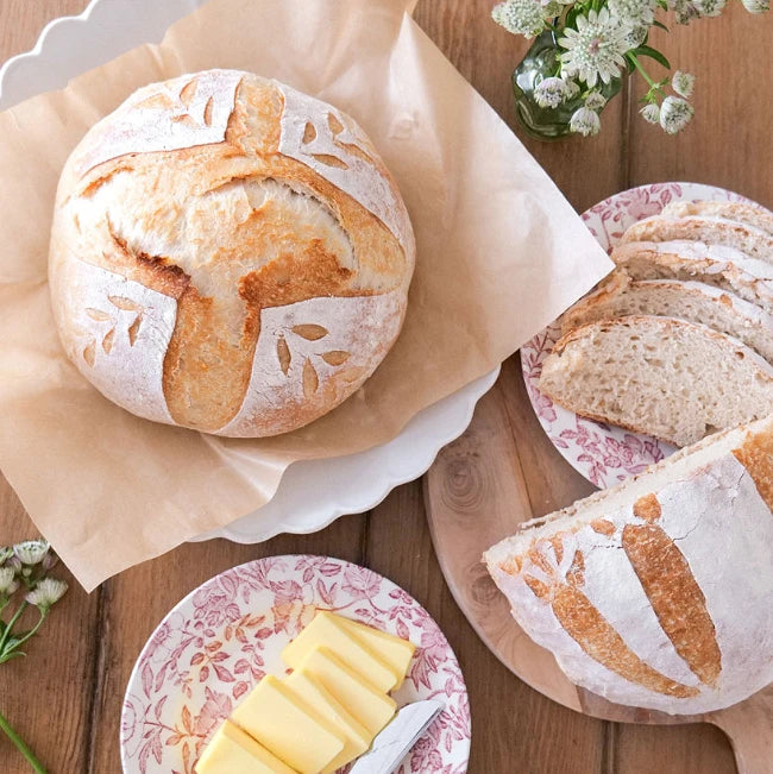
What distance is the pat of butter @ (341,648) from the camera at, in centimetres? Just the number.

79.3

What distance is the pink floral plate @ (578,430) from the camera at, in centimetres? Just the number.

81.2

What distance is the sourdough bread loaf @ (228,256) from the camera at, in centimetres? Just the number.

71.1

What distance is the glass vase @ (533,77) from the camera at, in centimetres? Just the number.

80.1

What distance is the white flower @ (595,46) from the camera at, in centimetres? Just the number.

67.0

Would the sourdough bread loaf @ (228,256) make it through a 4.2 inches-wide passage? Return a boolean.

False

